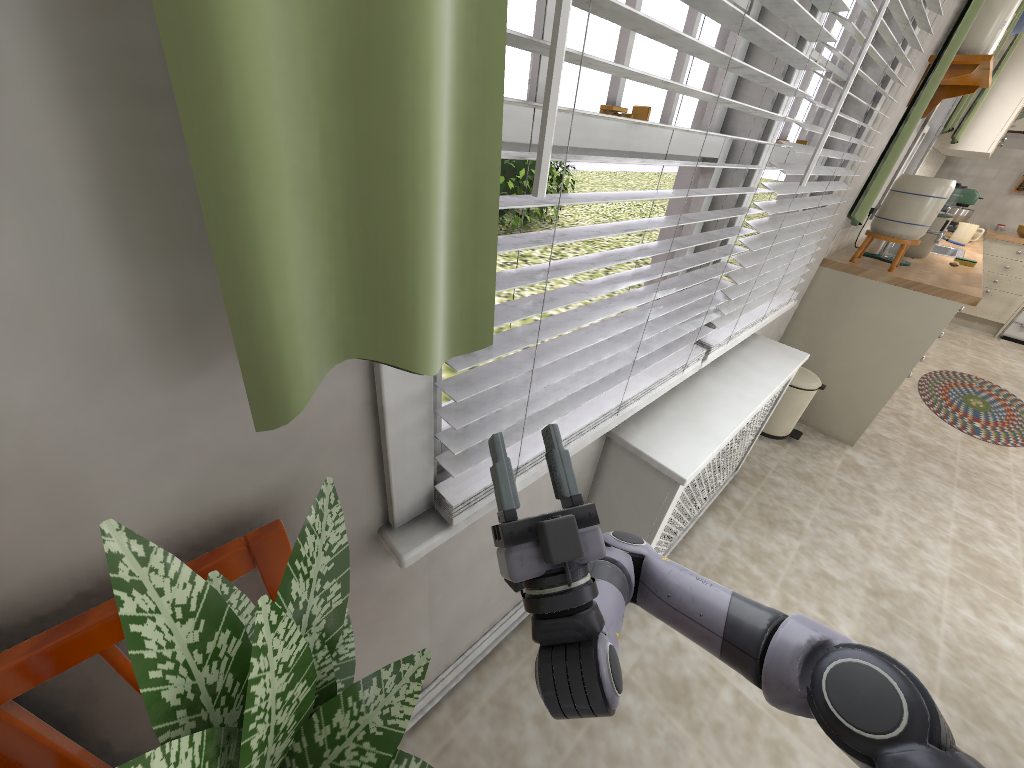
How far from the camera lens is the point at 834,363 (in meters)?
2.206

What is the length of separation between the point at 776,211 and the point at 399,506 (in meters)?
1.110

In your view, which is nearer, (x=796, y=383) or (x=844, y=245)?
(x=796, y=383)

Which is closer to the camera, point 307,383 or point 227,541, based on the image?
point 307,383

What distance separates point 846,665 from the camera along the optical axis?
365mm

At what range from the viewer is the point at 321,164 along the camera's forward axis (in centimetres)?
23.5

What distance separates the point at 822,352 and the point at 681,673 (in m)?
1.907

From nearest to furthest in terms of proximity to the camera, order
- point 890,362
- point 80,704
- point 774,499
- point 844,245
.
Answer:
point 80,704 < point 774,499 < point 890,362 < point 844,245

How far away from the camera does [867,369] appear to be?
211.1 centimetres

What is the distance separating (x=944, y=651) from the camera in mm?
1355

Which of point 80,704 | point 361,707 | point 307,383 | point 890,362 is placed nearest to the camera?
point 307,383

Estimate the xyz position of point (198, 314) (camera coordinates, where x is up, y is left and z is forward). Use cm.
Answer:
(5.6, 25.2, 32.0)

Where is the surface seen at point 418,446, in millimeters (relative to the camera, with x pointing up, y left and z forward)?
(-86, 129, 552)

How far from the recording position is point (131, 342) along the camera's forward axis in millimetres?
300

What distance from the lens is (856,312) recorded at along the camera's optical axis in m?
2.070

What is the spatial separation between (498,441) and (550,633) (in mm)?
173

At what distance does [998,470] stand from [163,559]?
3.566 metres

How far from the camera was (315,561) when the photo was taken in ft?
1.246

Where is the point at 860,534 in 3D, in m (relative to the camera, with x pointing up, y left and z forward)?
(-0.658, -1.523, 1.743)

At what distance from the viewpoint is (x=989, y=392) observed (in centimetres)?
302.8

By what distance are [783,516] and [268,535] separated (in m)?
2.054

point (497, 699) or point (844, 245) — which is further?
point (844, 245)

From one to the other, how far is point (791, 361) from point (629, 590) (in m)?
1.423
